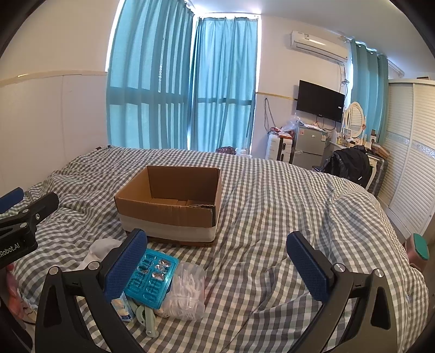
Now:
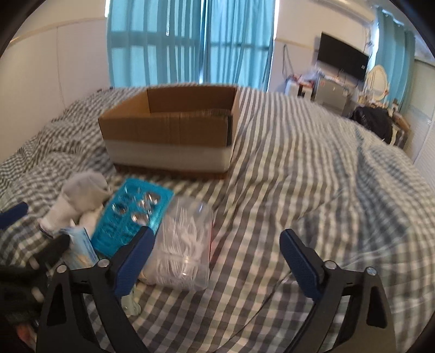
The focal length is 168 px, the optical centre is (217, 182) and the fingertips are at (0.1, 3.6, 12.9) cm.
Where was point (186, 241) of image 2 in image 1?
[188, 289]
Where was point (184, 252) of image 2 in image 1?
[187, 295]
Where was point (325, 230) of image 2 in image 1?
[283, 278]
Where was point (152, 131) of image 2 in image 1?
[159, 215]
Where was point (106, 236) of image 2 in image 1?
[134, 286]
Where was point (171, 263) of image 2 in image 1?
[179, 302]
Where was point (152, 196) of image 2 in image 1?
[164, 262]
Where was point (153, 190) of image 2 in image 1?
[165, 258]
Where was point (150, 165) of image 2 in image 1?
[156, 236]
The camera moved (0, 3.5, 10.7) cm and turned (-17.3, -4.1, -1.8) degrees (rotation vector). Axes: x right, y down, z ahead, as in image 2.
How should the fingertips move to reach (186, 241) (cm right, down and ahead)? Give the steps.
Same point in image 1: (188, 289)
Lens distortion: too large to triangulate
Depth ≈ 15.5 cm
Right of the camera ≈ -3.0 cm
Down from the camera ≈ 5.7 cm
Offset = (right, down, depth) - fingertips = (-3.0, 5.7, 15.5) - (0.1, 3.6, 12.9) = (-3.1, 2.1, 2.6) cm
Between the fingers? no
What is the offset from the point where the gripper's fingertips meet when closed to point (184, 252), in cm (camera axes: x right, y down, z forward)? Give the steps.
Same point in image 1: (187, 295)
Lens distortion: too large to triangulate
Depth ≈ 14.4 cm
Right of the camera ≈ -3.0 cm
Down from the camera ≈ 6.5 cm
Offset = (right, down, depth) - fingertips = (-3.0, 6.5, 14.4) - (0.1, 3.6, 12.9) = (-3.1, 2.9, 1.5) cm
Between the fingers? no
